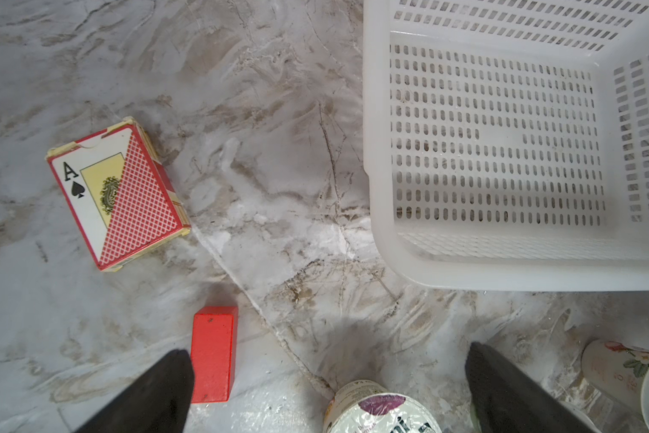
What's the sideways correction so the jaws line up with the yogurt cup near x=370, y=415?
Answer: Approximately 0.026 meters right.
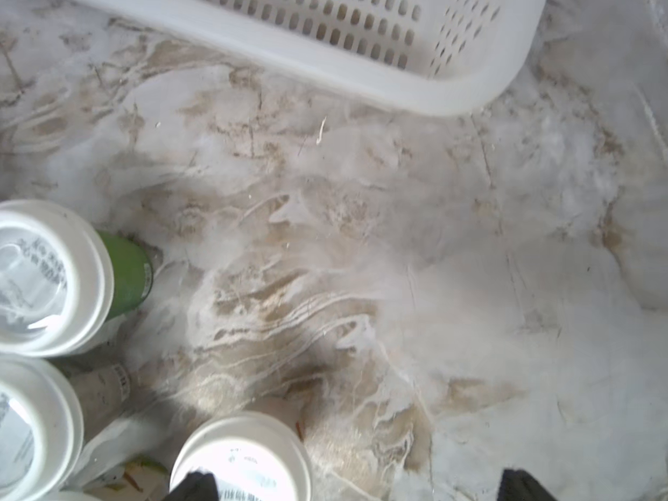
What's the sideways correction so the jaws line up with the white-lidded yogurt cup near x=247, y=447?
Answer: Approximately 0.056 meters left.
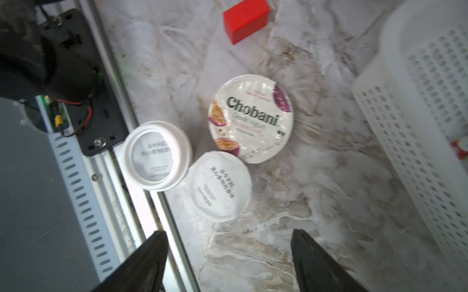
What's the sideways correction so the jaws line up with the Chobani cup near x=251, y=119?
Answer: Approximately 0.023 meters right.
